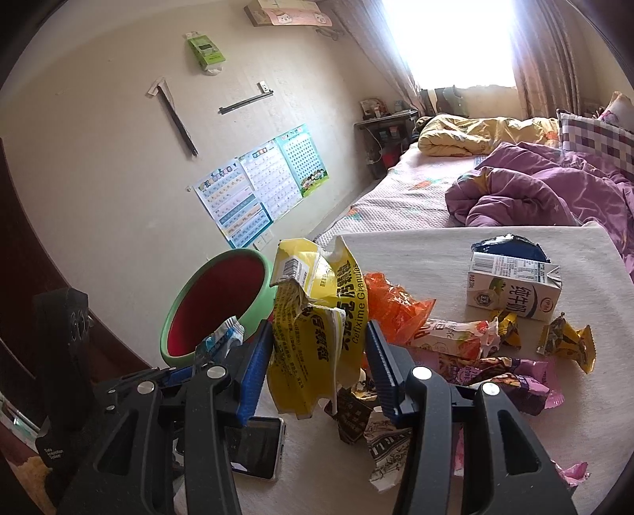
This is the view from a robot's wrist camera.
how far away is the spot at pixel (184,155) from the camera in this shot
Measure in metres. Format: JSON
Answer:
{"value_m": 1.266}
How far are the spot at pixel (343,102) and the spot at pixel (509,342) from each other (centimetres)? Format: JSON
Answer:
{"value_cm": 283.6}
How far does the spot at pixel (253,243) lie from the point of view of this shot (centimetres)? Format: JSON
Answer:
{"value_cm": 176.6}
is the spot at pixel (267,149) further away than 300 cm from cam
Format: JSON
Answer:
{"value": false}
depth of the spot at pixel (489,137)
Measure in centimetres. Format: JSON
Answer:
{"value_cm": 119.6}
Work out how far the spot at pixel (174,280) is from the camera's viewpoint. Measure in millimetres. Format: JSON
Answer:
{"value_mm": 1366}
